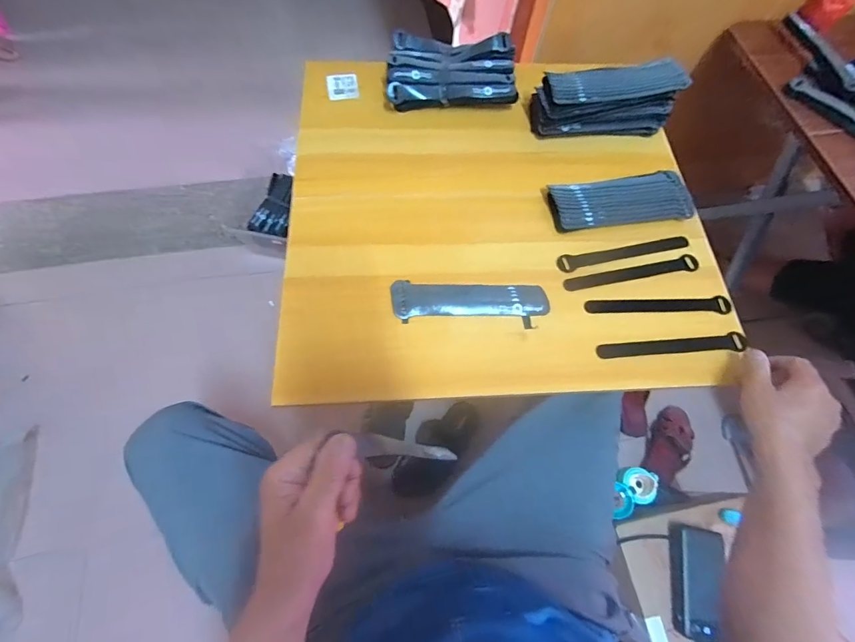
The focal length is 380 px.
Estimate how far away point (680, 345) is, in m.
0.486
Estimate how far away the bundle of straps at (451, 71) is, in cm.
61.6
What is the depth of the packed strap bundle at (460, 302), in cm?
49.5
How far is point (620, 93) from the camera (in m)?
0.549
